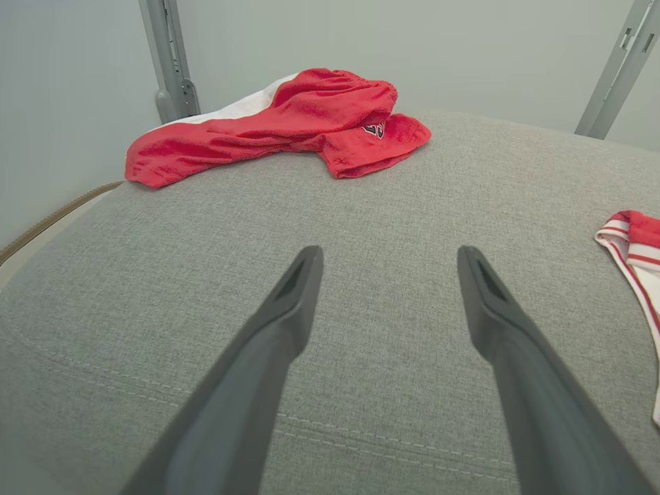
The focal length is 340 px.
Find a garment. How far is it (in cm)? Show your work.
Position in the image: (319, 113)
Edge pixels: (147, 133), (415, 119)
Size in the image = √((415 − 147)² + (133 − 119)²) = 268 px
True size ≈ 27.8 cm
Distance = focal length × true size ÷ size in the image = 340 × 27.8 ÷ 268 = 35.3 cm
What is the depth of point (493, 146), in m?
0.39
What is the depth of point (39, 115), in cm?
48.0
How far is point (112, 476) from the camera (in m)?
0.20
